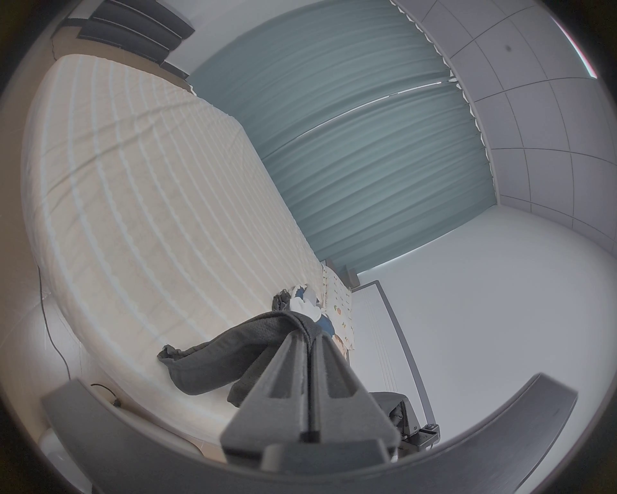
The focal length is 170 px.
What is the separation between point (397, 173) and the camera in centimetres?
155.2

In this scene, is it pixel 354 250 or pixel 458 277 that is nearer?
pixel 458 277

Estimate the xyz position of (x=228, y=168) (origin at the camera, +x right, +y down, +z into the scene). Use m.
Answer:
(-0.405, -0.402, 0.753)

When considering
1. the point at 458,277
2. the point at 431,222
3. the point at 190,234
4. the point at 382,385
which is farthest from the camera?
the point at 431,222

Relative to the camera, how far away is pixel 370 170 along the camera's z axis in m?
1.57

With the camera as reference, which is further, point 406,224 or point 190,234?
point 406,224

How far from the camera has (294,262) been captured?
104.2 cm

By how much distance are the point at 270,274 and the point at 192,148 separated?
0.63 metres

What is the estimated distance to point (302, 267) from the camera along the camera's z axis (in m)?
1.13

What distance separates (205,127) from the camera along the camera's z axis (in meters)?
0.67

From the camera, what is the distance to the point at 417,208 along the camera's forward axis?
1661mm

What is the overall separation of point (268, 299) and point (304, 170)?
1435 millimetres

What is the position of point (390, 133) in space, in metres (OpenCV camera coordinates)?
(0.851, -1.168, 1.401)

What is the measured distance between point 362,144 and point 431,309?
5.352 feet

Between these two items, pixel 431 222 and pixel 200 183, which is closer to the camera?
pixel 200 183

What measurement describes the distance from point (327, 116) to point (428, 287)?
1.89 m

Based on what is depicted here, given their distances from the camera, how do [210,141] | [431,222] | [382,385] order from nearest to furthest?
[210,141]
[382,385]
[431,222]

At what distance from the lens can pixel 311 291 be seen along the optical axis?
0.89m

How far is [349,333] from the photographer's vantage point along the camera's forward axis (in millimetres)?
1155

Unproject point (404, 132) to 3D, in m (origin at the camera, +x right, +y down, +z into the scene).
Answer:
(1.007, -1.188, 1.376)

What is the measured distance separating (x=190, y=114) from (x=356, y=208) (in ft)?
5.33

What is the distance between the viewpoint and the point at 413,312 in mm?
1136

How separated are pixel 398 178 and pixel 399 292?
3.834ft
